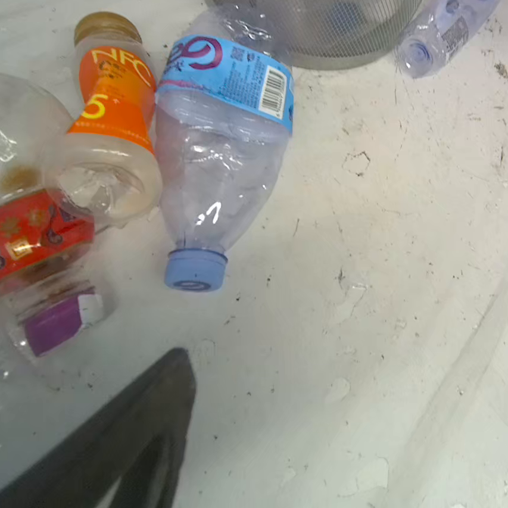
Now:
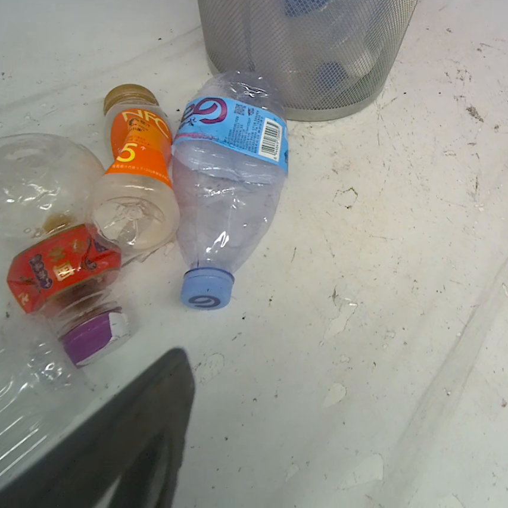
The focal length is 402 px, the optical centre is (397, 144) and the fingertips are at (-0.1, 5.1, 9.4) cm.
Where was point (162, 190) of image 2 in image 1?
[139, 154]
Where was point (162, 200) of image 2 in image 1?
[140, 167]
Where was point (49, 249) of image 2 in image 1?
[0, 221]
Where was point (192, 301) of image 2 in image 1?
[177, 285]
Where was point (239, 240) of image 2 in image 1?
[234, 210]
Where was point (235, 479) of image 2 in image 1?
[225, 483]
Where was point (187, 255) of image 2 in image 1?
[172, 229]
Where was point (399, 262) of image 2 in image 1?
[414, 242]
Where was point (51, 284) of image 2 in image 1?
[4, 264]
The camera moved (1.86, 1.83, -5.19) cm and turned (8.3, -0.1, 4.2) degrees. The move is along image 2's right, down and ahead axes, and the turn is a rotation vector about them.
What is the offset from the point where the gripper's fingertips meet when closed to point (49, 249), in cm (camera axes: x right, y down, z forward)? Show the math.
In image 1: (0, 221)
Lens distortion: small
Without the rotation = (0, 221) rotated by (-8.3, 0.1, -4.2) degrees = (-7, 314)
Shift in y = 314 − 249 = 65 px
Pixels from centre = 314 − 144 = 170 px
Depth = (focal length × move down − pixels from centre × move ahead) ÷ shift = (402 × 1.83 − 170 × (-5.19)) ÷ 65 = (735.66 − (-882.3)) ÷ 65 = 1617.96 ÷ 65 = 24.9 cm
Right of the camera ≈ -21.6 cm
Down from the camera ≈ 6.1 cm
Offset = (right, down, depth) − fingertips = (-21.6, 6.1, 24.9) − (-0.1, 5.1, 9.4) = (-21.5, 1.0, 15.5) cm
Is that point where the fingertips would close? no
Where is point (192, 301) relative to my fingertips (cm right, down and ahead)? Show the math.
In image 1: (177, 285)
Lens distortion: small
Without the rotation = (177, 285) rotated by (-8.3, 0.1, -4.2) degrees = (177, 372)
Shift in y = 372 − 301 = 71 px
Pixels from centre = 372 − 144 = 228 px
Depth = (focal length × move down − pixels from centre × move ahead) ÷ shift = (402 × 1.83 − 228 × (-5.19)) ÷ 71 = (735.66 − (-1183.32)) ÷ 71 = 1918.98 ÷ 71 = 27.0 cm
Right of the camera ≈ -13.8 cm
Down from the camera ≈ 9.9 cm
Offset = (right, down, depth) − fingertips = (-13.8, 9.9, 27.0) − (-0.1, 5.1, 9.4) = (-13.7, 4.8, 17.6) cm
Is that point where the fingertips would close? no
